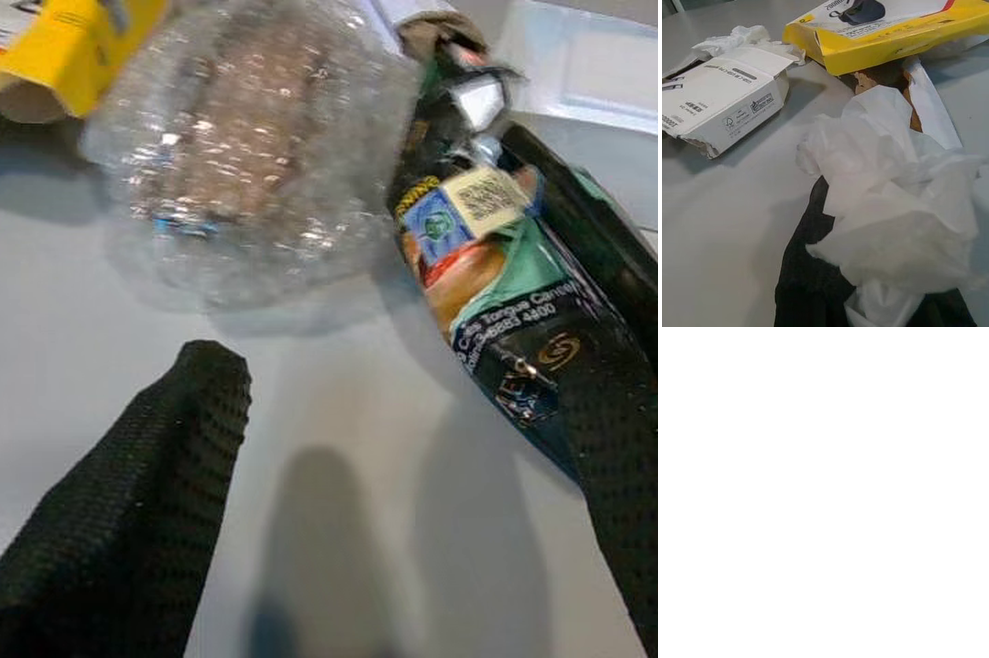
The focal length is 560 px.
**How far away from the viewer does the point at (469, 590) sit? (Unit: inches)**
Maybe 3.9 inches.

**How far away from the viewer does the point at (635, 173) sit? (Unit: inches)**
Maybe 6.2 inches.

**How far away from the viewer does the crumpled snack wrapper at pixel (517, 295) sit? (Unit: inches)**
Maybe 4.4 inches.

**How far away from the viewer does the point at (70, 196) sit? (Unit: inches)**
Maybe 6.7 inches.

